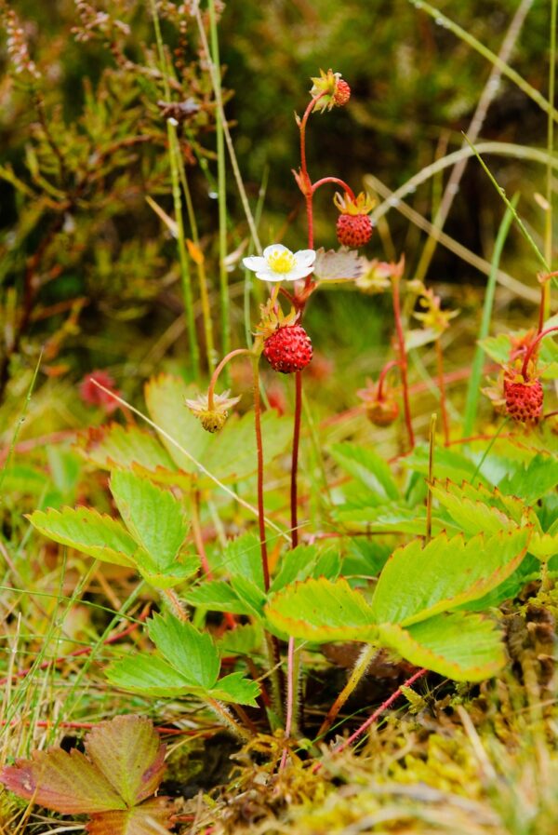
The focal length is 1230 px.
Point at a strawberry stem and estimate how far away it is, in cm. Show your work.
Position in the image: (403, 359)
Edge pixels: (393, 276), (412, 449)
Apparent size = √((412 − 393)² + (449 − 276)²) = 174 px
True size ≈ 4.4 cm
Distance = focal length × true size / apparent size = 1230 × 4.4 / 174 = 31.1 cm
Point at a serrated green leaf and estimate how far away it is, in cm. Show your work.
Position in the image: (444, 575)
Edge pixels: (371, 603), (527, 542)
Apparent size = √((527 − 371)² + (603 − 542)²) = 168 px
True size ≈ 3.2 cm
Distance = focal length × true size / apparent size = 1230 × 3.2 / 168 = 23.4 cm
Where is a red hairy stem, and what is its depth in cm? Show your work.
Position in the image: (260, 477)
Edge pixels: (255, 357), (266, 590)
Apparent size = √((266 − 255)² + (590 − 357)²) = 233 px
True size ≈ 4.8 cm
Distance = focal length × true size / apparent size = 1230 × 4.8 / 233 = 25.3 cm
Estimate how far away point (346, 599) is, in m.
0.230
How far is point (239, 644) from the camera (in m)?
0.271
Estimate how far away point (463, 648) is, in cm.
22.2
